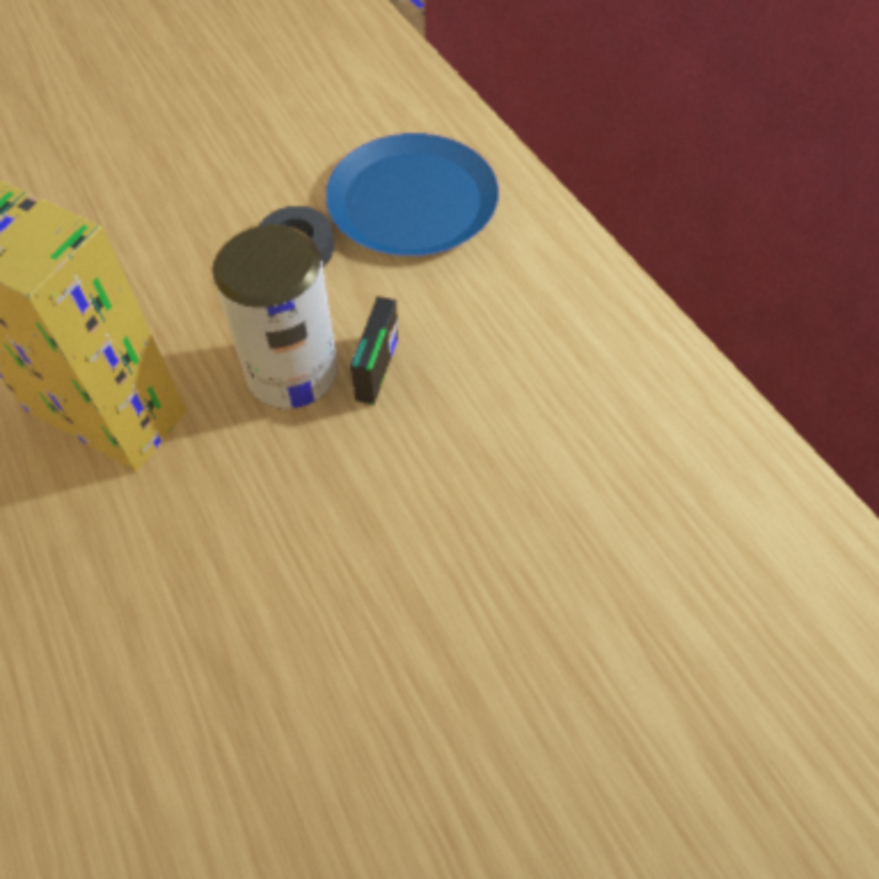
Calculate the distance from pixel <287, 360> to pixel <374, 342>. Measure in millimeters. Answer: 62 millimetres
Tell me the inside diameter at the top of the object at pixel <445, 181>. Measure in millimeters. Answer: 140 millimetres
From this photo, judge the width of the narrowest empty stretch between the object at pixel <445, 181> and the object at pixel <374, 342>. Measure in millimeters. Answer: 68 millimetres
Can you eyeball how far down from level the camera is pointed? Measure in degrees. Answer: 60°
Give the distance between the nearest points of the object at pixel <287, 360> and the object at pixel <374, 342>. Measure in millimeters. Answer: 18 millimetres
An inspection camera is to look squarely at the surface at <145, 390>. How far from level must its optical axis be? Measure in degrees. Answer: 0°
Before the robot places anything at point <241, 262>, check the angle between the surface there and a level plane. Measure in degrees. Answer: 0°
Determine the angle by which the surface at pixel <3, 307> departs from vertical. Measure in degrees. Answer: 0°
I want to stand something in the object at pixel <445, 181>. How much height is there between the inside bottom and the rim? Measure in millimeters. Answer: 10 millimetres
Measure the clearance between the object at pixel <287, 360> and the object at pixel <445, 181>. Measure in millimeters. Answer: 88 millimetres
